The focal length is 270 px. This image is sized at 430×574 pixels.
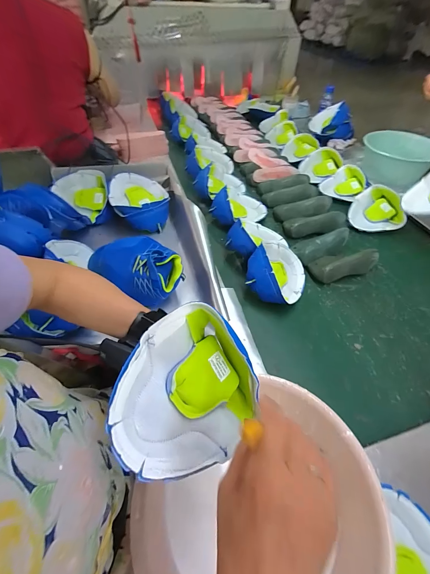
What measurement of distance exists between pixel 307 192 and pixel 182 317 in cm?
92.4

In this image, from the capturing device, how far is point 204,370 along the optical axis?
0.335 meters

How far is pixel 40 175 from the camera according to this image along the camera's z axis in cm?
86.1

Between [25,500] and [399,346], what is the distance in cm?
75.7

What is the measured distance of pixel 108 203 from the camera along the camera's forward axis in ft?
2.783

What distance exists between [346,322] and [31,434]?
69.7 cm

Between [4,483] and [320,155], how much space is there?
141.8 centimetres

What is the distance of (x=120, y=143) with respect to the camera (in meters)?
1.210

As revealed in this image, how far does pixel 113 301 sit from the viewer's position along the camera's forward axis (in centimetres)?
39.8

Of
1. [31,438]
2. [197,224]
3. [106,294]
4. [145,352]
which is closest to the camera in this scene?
[31,438]

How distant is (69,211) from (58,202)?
0.034 meters

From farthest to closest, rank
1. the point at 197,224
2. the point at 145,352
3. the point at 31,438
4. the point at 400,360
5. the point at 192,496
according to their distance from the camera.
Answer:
the point at 197,224 > the point at 400,360 > the point at 192,496 > the point at 145,352 > the point at 31,438

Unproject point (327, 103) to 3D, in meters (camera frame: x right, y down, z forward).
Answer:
(0.627, -1.028, 1.488)

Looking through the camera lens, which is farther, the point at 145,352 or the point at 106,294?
the point at 106,294

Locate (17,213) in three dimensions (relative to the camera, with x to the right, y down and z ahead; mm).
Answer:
(-472, -176, 635)

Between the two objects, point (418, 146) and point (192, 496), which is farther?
point (418, 146)

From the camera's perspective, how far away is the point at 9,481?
0.619 ft

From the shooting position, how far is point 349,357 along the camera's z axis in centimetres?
63.9

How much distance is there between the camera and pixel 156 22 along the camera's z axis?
1.514m

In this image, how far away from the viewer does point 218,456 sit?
29.7 cm

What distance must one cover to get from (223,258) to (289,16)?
6.109ft

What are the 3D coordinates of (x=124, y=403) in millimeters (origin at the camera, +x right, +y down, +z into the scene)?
(-94, 121, 276)

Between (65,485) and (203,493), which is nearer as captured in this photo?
(65,485)
